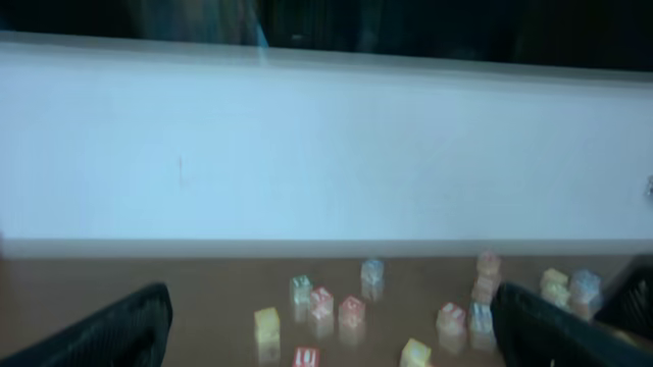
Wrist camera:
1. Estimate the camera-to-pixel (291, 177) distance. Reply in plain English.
The camera sees pixel (291, 177) at a depth of 65.4 centimeters.
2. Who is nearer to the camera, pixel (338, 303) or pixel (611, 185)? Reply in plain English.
In this photo, of pixel (338, 303) and pixel (611, 185), the one closer to the camera is pixel (338, 303).
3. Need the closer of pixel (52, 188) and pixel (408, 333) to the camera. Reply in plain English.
Of pixel (52, 188) and pixel (408, 333), the one in front from the camera's view is pixel (408, 333).
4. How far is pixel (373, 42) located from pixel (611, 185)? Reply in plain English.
The direct distance between pixel (373, 42) and pixel (611, 185) works out to 62.7 centimeters.
